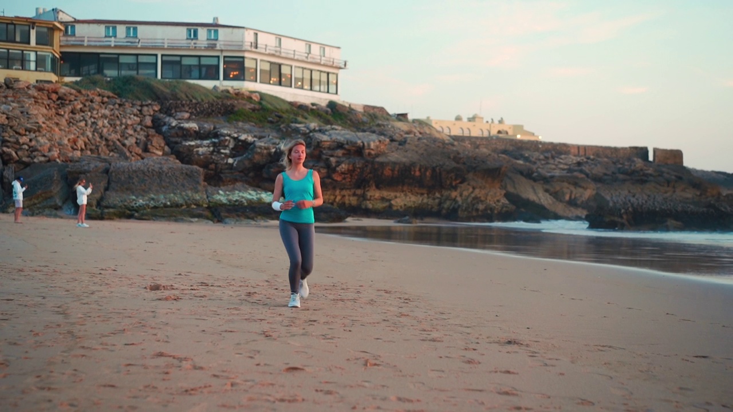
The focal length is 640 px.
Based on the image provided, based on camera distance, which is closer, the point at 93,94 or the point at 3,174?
the point at 3,174

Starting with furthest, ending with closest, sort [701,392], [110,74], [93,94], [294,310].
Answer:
1. [110,74]
2. [93,94]
3. [294,310]
4. [701,392]

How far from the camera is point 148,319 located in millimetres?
4754

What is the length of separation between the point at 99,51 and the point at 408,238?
33.1 metres

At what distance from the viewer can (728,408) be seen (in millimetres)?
3316

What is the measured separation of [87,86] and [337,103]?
16.2 m

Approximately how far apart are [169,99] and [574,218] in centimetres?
2277

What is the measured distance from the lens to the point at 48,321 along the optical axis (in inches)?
176

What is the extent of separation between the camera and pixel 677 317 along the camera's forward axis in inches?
238

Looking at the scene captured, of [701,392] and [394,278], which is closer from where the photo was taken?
[701,392]

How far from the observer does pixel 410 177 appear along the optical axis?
3106 centimetres

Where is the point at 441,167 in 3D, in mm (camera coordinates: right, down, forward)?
(3697, -1912, 31578)

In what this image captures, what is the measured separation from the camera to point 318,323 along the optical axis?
196 inches

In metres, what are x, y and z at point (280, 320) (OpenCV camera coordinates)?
(-0.67, 0.90, 5.03)

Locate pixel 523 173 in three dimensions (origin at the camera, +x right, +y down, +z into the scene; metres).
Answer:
(9.25, -1.94, 37.69)

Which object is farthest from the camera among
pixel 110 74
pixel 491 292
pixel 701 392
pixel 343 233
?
pixel 110 74

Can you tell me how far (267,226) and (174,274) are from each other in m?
12.7

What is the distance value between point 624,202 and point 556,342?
91.9 ft

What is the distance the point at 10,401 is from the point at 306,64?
152ft

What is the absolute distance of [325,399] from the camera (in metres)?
3.16

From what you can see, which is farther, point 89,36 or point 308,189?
point 89,36

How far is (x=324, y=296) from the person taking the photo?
6605 mm

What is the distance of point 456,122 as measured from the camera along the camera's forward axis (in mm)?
75688
